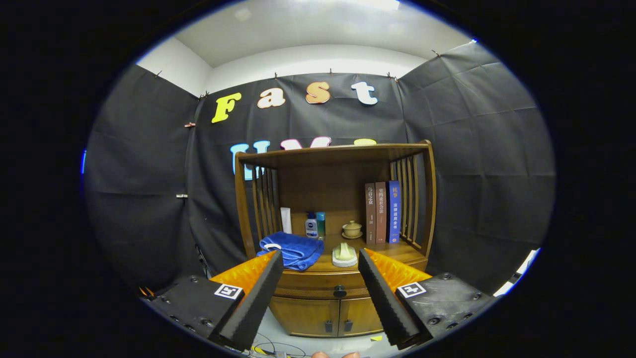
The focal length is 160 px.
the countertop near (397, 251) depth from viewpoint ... 19 in
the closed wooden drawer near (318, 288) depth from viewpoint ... 16 in
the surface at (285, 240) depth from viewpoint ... 20 in
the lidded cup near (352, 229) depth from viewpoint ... 25 in
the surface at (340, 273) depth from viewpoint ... 16 in
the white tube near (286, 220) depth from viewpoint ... 28 in
